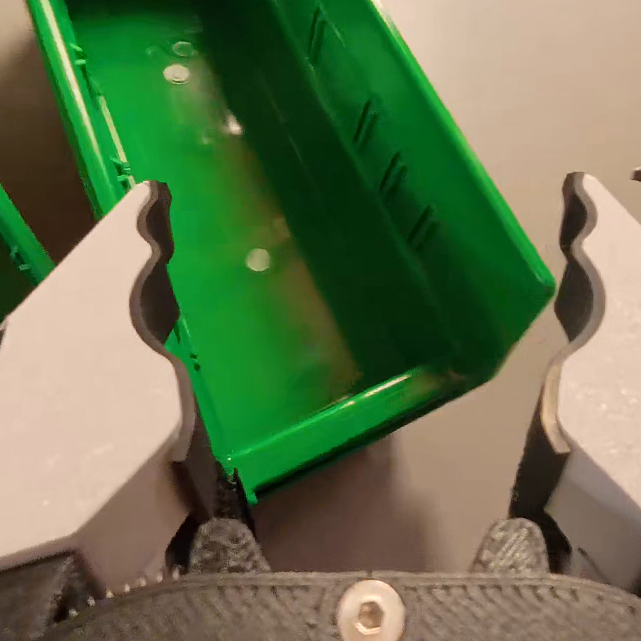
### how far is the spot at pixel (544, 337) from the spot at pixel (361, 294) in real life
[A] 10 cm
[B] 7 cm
A

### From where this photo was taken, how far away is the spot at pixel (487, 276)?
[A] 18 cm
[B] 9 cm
A

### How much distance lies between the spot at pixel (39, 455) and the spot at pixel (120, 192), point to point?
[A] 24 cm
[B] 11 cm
B

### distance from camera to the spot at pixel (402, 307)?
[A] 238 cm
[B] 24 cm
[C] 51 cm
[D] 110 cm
B

